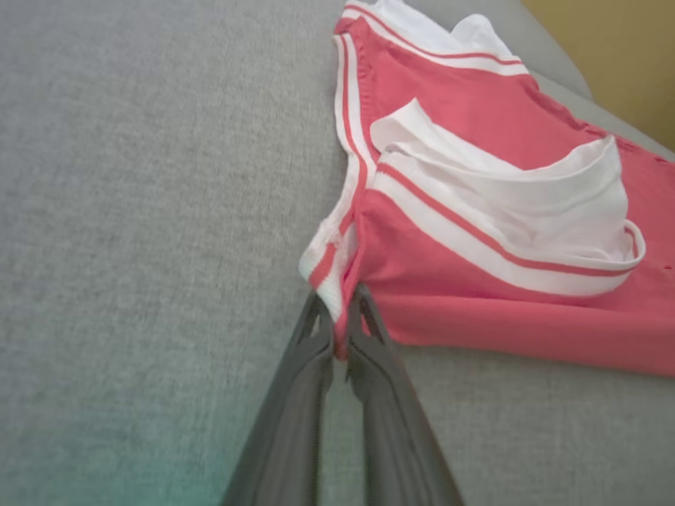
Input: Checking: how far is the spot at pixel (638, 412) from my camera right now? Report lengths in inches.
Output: 6 inches
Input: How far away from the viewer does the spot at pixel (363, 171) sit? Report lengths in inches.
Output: 6 inches
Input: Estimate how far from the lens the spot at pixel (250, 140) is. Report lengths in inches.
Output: 6 inches
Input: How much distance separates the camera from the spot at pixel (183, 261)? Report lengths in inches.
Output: 4 inches
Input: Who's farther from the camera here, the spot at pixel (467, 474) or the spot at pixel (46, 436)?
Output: The spot at pixel (467, 474)
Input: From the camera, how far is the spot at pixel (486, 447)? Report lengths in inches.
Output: 5 inches
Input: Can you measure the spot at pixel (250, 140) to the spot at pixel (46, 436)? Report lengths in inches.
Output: 5 inches
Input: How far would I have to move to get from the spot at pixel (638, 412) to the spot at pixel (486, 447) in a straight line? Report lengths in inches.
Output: 4 inches
